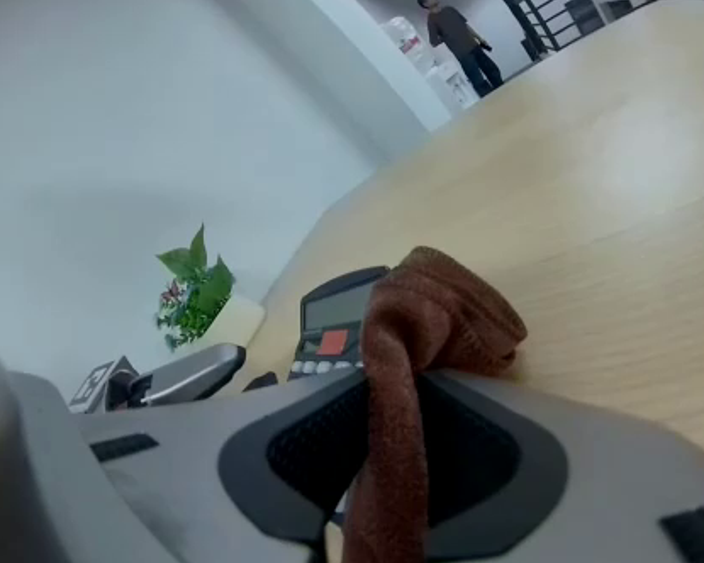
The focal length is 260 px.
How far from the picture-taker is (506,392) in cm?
7.4

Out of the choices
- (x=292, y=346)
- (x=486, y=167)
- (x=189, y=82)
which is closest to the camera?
(x=486, y=167)

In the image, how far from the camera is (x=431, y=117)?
3.434 ft

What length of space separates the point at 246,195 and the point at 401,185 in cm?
49.5

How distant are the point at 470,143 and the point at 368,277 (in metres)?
0.278

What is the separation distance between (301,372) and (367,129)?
118.2 centimetres

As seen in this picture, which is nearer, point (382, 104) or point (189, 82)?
point (189, 82)

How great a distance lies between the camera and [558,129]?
0.165 meters

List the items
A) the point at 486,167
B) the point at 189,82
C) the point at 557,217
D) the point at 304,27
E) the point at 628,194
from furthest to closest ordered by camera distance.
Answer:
the point at 304,27 > the point at 189,82 > the point at 486,167 > the point at 557,217 > the point at 628,194

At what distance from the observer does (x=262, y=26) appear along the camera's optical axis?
80.5 centimetres

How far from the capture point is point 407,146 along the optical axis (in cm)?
106.8

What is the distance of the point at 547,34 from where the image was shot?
146.7cm

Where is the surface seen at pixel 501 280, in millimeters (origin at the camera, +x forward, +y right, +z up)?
(141, 92, -2)

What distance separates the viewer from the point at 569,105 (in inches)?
6.63

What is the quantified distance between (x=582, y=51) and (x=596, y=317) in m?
0.466

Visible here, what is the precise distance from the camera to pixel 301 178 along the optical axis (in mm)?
833

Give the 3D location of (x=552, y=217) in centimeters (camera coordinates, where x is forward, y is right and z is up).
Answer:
(13.0, 13.0, 3.8)

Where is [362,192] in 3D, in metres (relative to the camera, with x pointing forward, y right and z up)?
(0.614, 0.021, 0.223)

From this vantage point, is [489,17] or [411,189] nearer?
[411,189]

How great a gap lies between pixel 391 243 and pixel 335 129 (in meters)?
0.916

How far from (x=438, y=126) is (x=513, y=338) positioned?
1308 mm

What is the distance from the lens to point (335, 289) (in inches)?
8.08

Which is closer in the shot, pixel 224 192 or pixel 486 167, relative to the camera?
pixel 486 167
